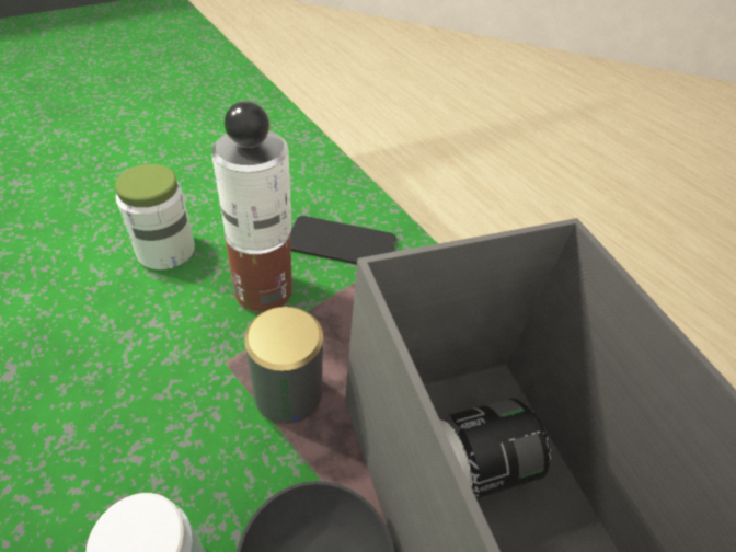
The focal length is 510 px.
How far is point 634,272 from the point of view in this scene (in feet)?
5.588

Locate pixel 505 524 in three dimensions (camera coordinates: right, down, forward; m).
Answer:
(0.127, 0.230, 0.480)

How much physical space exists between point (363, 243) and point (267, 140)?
0.253m

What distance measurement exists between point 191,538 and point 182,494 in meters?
0.121

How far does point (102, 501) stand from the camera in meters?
0.463

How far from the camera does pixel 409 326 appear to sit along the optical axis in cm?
47.9

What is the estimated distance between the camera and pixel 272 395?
48.8 centimetres

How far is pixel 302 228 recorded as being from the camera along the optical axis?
73.0 centimetres

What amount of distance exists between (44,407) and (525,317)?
513mm

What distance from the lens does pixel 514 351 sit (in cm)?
58.0

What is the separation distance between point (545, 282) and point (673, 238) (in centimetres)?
161.2

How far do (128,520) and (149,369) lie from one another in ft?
0.772

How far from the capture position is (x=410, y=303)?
45.3 centimetres

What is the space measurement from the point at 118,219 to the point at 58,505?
1.333 feet

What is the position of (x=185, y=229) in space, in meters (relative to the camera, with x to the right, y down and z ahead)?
(-0.236, -0.060, 0.647)

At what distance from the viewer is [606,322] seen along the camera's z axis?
433mm

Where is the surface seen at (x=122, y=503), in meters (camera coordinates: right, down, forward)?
(-0.177, 0.163, 0.358)

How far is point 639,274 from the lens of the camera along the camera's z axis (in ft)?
5.570
